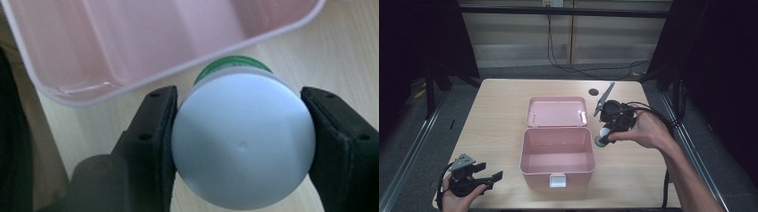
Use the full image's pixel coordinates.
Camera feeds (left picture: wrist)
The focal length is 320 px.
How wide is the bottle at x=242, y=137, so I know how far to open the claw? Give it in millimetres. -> 39 mm
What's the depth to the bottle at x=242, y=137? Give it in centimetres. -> 9 cm
